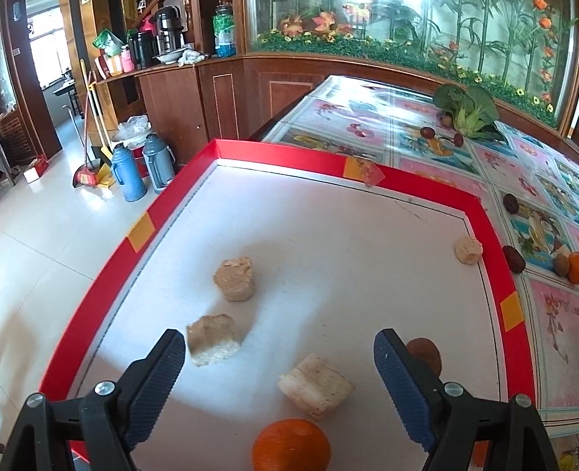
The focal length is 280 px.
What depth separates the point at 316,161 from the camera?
0.242m

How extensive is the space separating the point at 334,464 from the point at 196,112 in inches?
59.98

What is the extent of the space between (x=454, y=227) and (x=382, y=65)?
1168 millimetres

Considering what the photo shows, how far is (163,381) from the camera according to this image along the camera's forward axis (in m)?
0.077

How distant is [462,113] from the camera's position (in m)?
0.385

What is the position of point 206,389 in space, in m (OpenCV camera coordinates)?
(-0.042, 0.076, 0.117)

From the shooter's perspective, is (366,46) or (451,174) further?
(366,46)

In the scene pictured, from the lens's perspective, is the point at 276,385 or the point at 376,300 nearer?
the point at 276,385

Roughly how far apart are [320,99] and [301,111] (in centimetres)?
8.5

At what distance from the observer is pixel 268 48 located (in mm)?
1171

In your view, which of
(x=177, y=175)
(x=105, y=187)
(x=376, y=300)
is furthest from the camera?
(x=105, y=187)

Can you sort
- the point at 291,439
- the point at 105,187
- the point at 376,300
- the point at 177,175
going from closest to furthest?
the point at 291,439 → the point at 376,300 → the point at 177,175 → the point at 105,187

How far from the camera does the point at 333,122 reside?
373 mm

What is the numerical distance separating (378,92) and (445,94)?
171mm

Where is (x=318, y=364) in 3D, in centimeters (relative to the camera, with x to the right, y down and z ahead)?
(1.3, 5.5, 10.7)

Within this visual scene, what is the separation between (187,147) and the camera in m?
1.483

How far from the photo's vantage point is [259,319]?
149 mm

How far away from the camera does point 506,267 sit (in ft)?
0.516

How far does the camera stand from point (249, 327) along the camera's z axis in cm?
14.5

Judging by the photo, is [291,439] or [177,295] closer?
[291,439]

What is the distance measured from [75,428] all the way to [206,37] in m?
1.598

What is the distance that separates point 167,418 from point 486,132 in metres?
0.594

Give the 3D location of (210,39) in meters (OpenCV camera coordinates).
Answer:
(-0.403, -1.056, 1.147)
